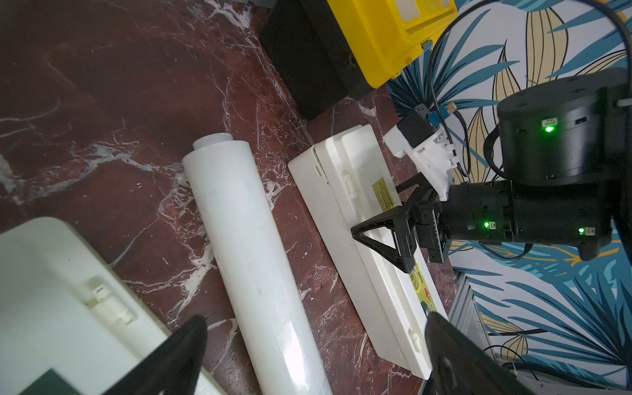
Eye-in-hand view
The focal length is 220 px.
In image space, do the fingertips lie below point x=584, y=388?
No.
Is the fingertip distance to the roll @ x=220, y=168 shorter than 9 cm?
No.
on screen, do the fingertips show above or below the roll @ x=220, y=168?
Below.
